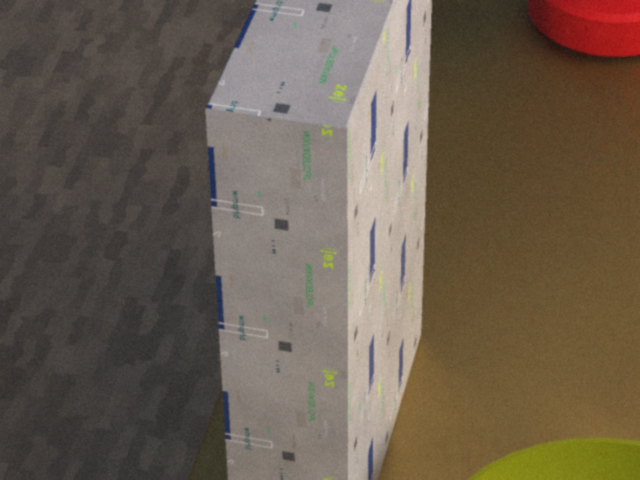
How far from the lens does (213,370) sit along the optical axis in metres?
2.436

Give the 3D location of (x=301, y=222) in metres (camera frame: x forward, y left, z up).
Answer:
(0.865, 0.008, 0.007)

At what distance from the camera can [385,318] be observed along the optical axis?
1.005 metres

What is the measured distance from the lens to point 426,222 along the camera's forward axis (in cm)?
122.0

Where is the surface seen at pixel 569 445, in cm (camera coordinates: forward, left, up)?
(99.7, -12.3, -10.1)

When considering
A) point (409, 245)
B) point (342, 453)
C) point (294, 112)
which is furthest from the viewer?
point (409, 245)

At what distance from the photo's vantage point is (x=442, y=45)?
135.3cm

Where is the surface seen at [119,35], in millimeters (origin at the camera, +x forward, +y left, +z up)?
(2950, 292, 298)

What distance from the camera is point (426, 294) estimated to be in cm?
117.2

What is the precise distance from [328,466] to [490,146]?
1.200ft

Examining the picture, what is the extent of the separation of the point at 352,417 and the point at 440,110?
15.45 inches

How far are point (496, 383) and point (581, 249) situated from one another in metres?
0.124

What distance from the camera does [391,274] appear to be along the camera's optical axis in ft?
3.290

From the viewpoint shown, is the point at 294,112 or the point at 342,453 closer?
the point at 294,112

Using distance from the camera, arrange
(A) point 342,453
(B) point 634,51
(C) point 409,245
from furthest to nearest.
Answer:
(B) point 634,51 > (C) point 409,245 > (A) point 342,453

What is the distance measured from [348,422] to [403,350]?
0.493ft

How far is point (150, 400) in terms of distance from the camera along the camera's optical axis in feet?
7.873

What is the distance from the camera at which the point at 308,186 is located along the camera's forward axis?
0.851 m

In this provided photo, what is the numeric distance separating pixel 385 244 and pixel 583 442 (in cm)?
14.1

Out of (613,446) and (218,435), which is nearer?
(613,446)

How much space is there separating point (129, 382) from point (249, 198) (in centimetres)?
158.3

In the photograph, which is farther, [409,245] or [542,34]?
[542,34]

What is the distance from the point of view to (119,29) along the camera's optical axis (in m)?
2.961
